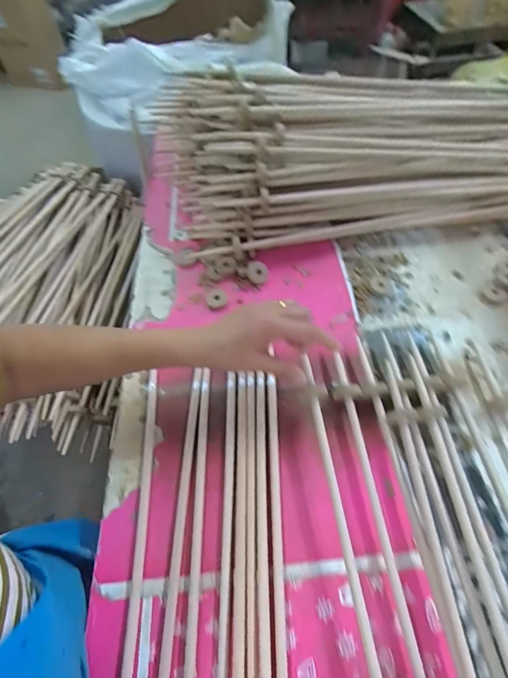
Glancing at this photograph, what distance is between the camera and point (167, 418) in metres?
0.428

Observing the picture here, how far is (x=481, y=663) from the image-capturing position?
30.2 centimetres

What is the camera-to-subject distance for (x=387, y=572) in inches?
13.25

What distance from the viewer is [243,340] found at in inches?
13.49

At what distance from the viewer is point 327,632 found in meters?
0.316

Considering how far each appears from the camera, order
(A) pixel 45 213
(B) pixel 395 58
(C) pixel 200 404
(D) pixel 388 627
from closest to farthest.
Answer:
(D) pixel 388 627 < (C) pixel 200 404 < (A) pixel 45 213 < (B) pixel 395 58

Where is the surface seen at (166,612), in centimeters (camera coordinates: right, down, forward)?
(-8.7, 27.0, 32.3)

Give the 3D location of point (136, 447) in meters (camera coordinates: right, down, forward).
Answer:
(-0.148, 0.137, 0.412)

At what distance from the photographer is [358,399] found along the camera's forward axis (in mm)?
413

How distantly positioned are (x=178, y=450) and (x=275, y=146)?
0.452m

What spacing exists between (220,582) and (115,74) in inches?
40.57

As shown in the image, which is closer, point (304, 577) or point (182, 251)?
point (304, 577)

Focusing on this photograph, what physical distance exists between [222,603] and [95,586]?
0.132 meters

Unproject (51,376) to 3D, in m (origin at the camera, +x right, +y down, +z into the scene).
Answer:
(-0.209, 0.038, 0.336)

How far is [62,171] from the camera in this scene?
88.7 cm

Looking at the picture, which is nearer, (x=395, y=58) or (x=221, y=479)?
(x=221, y=479)

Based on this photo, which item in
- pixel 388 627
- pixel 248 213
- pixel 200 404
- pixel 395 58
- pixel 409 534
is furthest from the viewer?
pixel 395 58

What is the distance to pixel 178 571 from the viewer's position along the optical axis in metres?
0.340

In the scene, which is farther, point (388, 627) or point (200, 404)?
point (200, 404)

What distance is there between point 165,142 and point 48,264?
0.374m

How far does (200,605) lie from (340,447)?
8.81 inches

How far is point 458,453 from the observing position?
1.294ft

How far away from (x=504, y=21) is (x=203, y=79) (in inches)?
76.36
